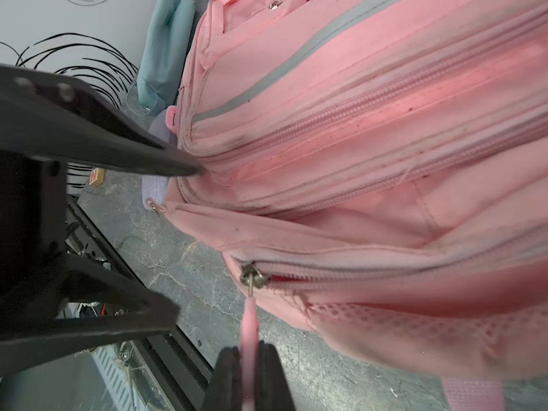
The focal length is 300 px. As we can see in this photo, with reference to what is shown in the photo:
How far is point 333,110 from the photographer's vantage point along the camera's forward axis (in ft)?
0.488

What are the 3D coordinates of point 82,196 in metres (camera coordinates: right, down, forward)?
(-0.414, -0.018, 0.604)

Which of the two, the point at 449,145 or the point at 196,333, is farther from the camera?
the point at 196,333

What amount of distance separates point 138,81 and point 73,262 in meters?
0.376

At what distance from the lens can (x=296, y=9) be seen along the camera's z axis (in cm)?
20.6

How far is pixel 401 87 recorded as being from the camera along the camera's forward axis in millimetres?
141

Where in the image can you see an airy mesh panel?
[476, 322]

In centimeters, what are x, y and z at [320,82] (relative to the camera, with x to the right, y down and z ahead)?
(2.4, -6.1, 15.8)

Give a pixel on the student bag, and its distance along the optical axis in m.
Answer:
(429, 86), 0.138 m

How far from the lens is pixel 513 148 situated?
0.118m

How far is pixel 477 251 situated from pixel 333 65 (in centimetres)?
10.7

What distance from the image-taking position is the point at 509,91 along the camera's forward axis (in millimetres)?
123

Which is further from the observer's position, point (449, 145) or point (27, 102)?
point (449, 145)

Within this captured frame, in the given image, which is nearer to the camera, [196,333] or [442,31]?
[442,31]

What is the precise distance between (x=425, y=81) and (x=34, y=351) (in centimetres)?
18.8

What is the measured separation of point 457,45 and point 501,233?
79 millimetres

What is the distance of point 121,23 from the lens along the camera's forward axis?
0.631 m

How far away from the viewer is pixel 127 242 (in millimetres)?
465

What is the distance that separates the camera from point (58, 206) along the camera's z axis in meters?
0.145
